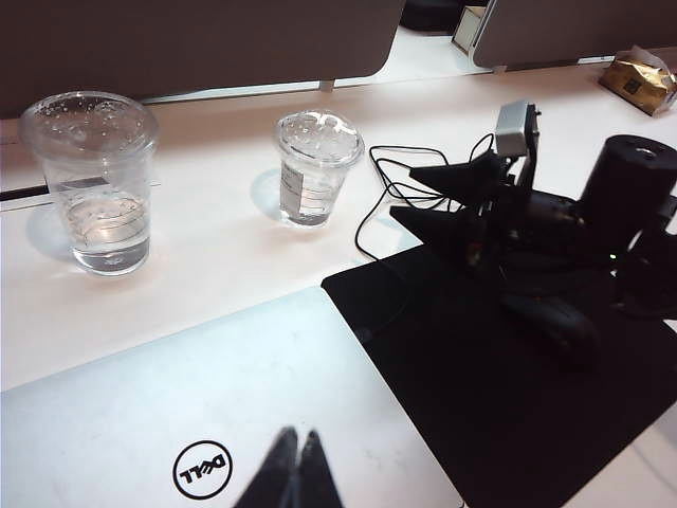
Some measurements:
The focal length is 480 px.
Taking x as the pixel column, increasing rightward, which object would argmin over x return: the mouse or the cup? Answer: The cup
After the mouse and the cup trade places, the cup ends up on which side of where it started in the image, left or right? Answer: Right
